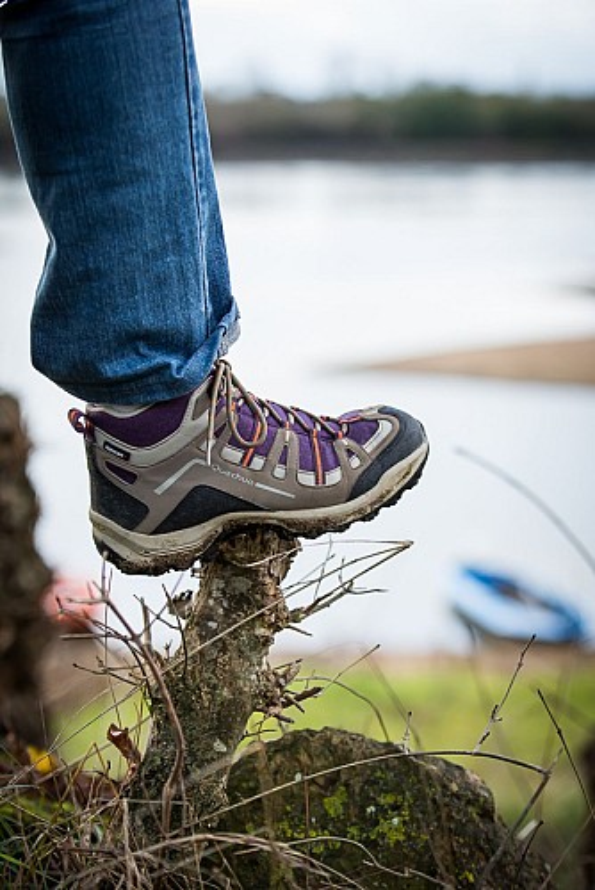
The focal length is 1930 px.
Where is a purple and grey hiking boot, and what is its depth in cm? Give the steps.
Position in the image: (237, 470)
Endpoints: (91, 485), (426, 453)
Apparent span = sqrt((426 - 91)^2 + (485 - 453)^2) = 337 px
Physical span ≈ 28.2 cm
Depth = focal length * physical span / apparent span = 1930 * 28.2 / 337 = 161.5 cm
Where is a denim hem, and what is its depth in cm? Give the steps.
Position in the image: (161, 385)
Endpoints: (75, 397), (239, 333)
Apparent span = sqrt((239 - 75)^2 + (397 - 333)^2) = 176 px
Physical span ≈ 14.0 cm
Depth = focal length * physical span / apparent span = 1930 * 14.0 / 176 = 153.5 cm
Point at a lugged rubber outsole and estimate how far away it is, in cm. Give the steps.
Position in the image: (230, 524)
Endpoints: (105, 556), (415, 485)
Apparent span = sqrt((415 - 105)^2 + (556 - 485)^2) = 318 px
Physical span ≈ 26.8 cm
Depth = focal length * physical span / apparent span = 1930 * 26.8 / 318 = 162.7 cm
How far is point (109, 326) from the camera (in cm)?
148.0
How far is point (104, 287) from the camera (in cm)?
147.7
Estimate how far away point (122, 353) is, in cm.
149.1
